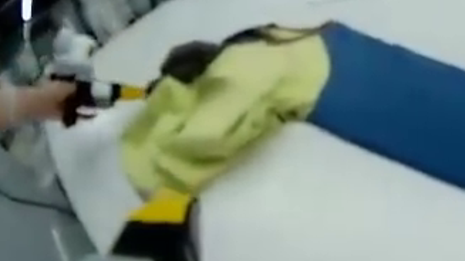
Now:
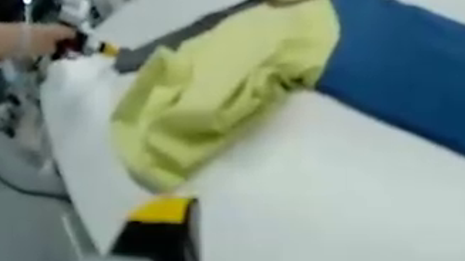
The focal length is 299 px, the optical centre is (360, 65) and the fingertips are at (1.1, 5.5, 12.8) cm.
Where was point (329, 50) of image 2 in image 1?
[320, 86]
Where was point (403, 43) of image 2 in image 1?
[386, 80]
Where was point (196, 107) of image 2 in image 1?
[201, 133]
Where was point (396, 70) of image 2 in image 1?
[379, 105]
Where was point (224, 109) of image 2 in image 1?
[226, 137]
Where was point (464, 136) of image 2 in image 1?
[441, 164]
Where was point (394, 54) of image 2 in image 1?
[379, 91]
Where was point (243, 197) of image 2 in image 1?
[244, 218]
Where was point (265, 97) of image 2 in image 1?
[263, 127]
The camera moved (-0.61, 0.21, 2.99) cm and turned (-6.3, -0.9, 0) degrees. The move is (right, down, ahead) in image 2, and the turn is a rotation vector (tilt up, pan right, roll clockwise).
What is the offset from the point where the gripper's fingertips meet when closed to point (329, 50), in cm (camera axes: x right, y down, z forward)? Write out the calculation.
Match in image 1: (320, 86)
Lens distortion: small
With the camera's turn undone = (320, 86) rotated by (6.3, 0.9, 0) degrees = (325, 53)
Disparity in x = 325 − 329 = -4 px, too small to triangulate
Depth by eye ≈ 28.6 cm
Right of the camera = (x − centre x) × depth ÷ focal length = (329 − 360) × 28.6 ÷ 299 = -3.0 cm
Down from the camera = (y − centre y) × depth ÷ focal length = (50 − 65) × 28.6 ÷ 299 = -1.4 cm
Offset = (right, down, depth) − fingertips = (-3.0, -1.4, 28.6) − (1.1, 5.5, 12.8) = (-4.1, -6.9, 15.8) cm
Between the fingers? no
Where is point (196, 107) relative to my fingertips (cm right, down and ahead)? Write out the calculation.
Match in image 1: (201, 133)
Lens distortion: too large to triangulate
Depth by eye ≈ 21.3 cm
Right of the camera ≈ -13.2 cm
Down from the camera ≈ 3.3 cm
Offset = (right, down, depth) − fingertips = (-13.2, 3.3, 21.3) − (1.1, 5.5, 12.8) = (-14.3, -2.2, 8.5) cm
Between the fingers? no
